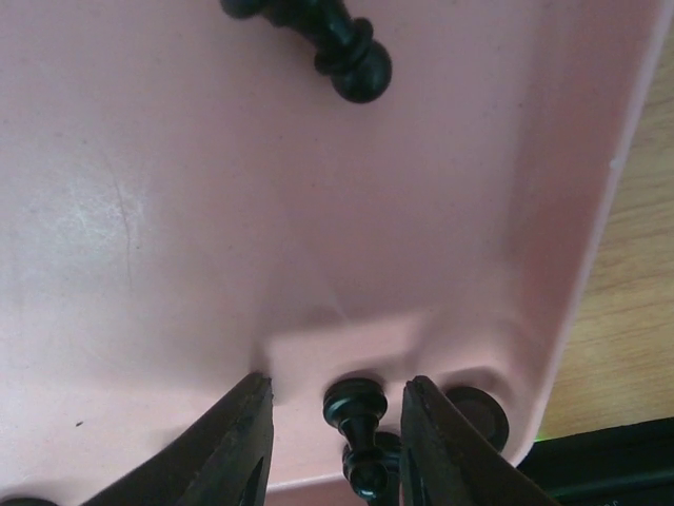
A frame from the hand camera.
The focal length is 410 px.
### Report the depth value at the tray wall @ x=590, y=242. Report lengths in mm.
67 millimetres

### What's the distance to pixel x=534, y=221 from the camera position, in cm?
7.5 centimetres

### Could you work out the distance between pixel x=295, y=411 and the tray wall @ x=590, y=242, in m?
0.076 metres

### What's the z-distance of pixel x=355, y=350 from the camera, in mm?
93 millimetres

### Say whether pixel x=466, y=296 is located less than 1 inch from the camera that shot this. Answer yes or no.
no

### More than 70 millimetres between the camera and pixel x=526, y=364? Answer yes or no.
yes

